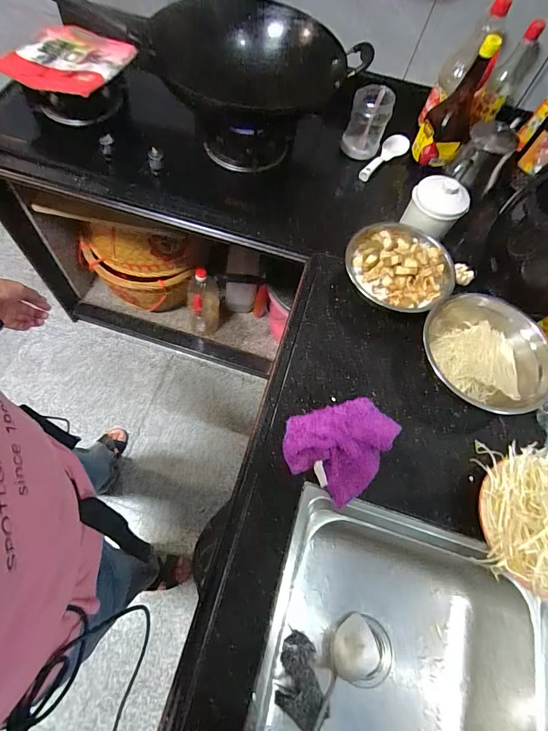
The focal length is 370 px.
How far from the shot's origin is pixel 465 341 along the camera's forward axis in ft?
2.351

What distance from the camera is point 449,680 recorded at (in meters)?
0.716

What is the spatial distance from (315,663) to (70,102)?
1299mm

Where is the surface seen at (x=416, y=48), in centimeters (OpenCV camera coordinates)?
(36.1, -82.0, 97.5)

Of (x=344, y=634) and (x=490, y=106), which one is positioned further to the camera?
(x=490, y=106)

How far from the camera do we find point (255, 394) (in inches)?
56.44

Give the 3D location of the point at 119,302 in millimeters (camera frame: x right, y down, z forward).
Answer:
(-621, -250, 1400)

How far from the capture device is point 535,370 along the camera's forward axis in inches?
25.07

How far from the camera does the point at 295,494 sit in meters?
0.602

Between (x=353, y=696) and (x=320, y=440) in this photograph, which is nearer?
(x=320, y=440)

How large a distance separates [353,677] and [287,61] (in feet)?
4.230

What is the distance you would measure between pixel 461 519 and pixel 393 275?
45.2 centimetres

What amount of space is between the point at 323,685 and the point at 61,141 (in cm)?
131.6

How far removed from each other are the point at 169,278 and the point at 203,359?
362mm

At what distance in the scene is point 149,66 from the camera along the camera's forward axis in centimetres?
85.1

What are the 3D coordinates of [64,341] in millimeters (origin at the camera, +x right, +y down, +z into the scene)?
(-842, -95, 1388)

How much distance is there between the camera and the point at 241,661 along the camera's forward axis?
50.1 centimetres

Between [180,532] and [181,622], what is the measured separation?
0.249 meters

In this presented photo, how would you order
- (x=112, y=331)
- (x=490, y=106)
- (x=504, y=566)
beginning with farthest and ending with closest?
(x=112, y=331) → (x=490, y=106) → (x=504, y=566)

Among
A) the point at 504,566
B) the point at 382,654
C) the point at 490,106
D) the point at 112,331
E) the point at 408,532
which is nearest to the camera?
the point at 504,566

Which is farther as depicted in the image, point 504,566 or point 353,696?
point 353,696

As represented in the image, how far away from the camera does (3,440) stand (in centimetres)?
25.4

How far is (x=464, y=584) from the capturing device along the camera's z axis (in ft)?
2.361
